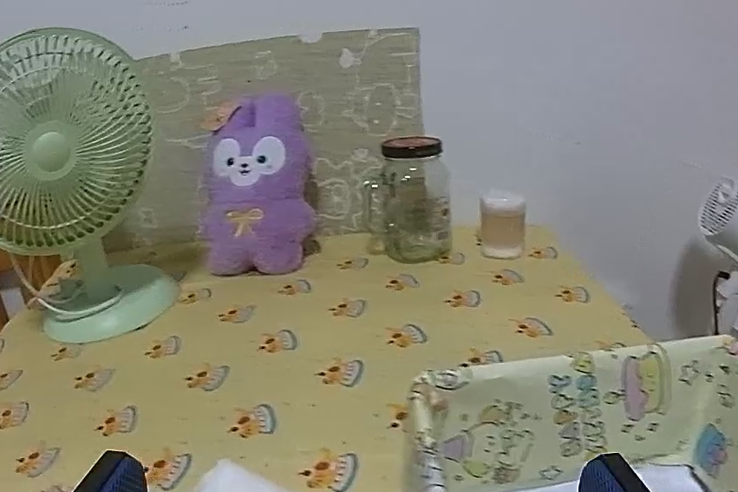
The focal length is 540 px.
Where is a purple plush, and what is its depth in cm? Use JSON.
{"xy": [256, 186], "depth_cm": 59.7}
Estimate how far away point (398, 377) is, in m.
0.425
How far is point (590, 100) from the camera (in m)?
0.661
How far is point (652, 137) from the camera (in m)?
0.684
